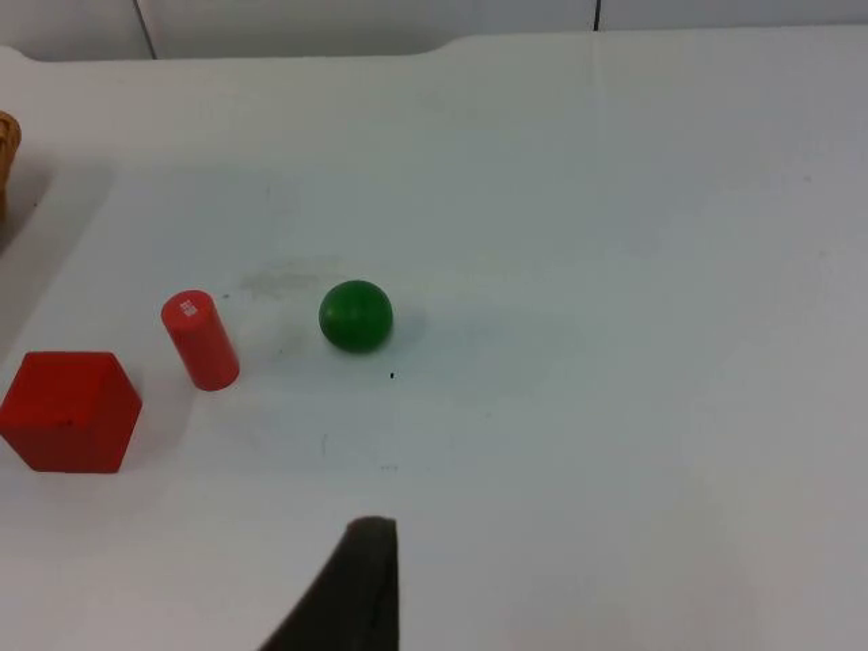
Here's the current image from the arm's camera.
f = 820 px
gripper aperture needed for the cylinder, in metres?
The cylinder measures 0.028 m across.
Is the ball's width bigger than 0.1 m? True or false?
False.
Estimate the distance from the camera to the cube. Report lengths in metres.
The cube has a depth from the camera of 0.428 m.
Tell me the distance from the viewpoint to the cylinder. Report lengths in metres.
Measured from the camera, the cylinder is 0.459 m away.
